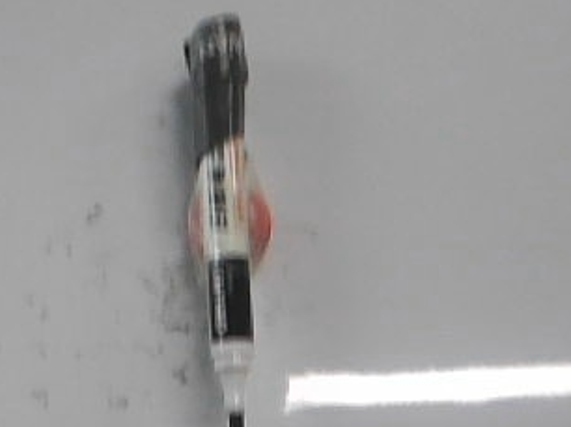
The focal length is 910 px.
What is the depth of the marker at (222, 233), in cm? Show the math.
Real span ≈ 13.3 cm
Opposite edges: (218, 17), (226, 412)
Span in the image = √((226 − 218)² + (412 − 17)²) = 395 px
Distance = focal length × real span ÷ span in the image = 910 × 13.3 ÷ 395 = 30.6 cm
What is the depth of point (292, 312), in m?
0.328
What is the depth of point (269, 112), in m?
0.336
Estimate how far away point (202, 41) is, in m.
0.311
